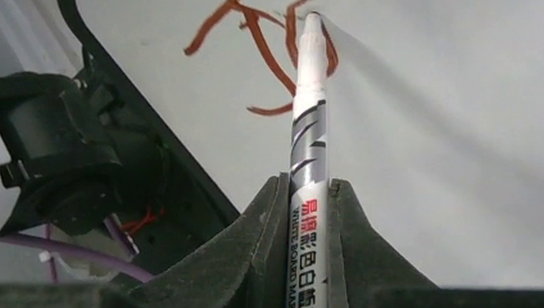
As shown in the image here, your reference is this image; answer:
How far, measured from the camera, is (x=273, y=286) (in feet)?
0.320

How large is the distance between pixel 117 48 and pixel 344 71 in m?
0.075

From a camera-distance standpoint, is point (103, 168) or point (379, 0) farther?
point (103, 168)

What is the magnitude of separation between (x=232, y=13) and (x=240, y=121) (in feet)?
0.156

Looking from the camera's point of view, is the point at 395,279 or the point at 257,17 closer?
the point at 395,279

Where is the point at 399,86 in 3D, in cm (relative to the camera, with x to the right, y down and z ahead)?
(4.4, -2.3, 18.6)

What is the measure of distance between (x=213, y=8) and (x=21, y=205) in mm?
194

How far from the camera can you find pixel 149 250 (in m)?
0.438

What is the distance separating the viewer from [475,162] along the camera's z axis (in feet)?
0.698

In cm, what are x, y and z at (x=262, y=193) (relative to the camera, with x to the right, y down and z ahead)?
(-0.2, 0.9, 13.1)

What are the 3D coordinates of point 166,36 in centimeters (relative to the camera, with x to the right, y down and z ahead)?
(-3.3, -3.8, 18.0)

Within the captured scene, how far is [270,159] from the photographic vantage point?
220 mm

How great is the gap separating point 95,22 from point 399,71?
0.099 m

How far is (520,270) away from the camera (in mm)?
257

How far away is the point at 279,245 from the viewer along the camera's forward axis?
10.5cm

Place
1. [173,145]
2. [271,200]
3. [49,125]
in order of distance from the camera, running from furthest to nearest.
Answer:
[49,125], [173,145], [271,200]

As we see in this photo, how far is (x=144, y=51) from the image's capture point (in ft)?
0.615

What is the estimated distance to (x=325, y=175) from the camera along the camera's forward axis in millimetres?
129

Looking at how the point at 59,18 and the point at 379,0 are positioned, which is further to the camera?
the point at 59,18

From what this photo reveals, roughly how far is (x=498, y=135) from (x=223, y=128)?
102mm

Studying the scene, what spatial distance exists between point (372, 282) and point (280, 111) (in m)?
0.124

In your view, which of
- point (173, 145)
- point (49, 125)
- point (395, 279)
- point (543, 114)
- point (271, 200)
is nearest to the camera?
point (395, 279)

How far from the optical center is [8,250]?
0.501 m
